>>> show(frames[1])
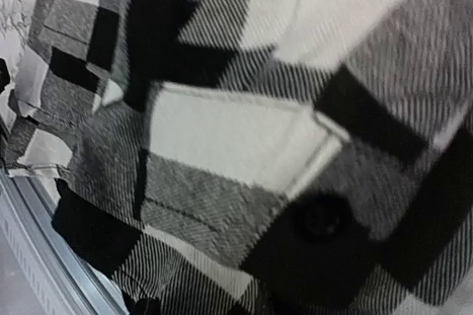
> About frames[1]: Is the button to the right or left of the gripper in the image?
right
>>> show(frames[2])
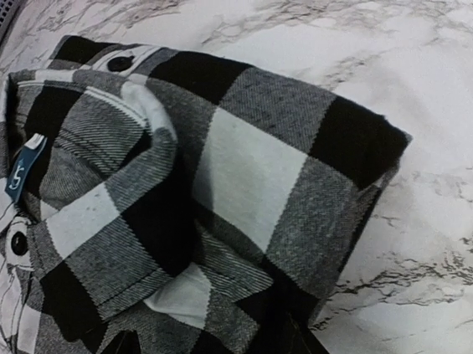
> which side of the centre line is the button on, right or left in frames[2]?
left
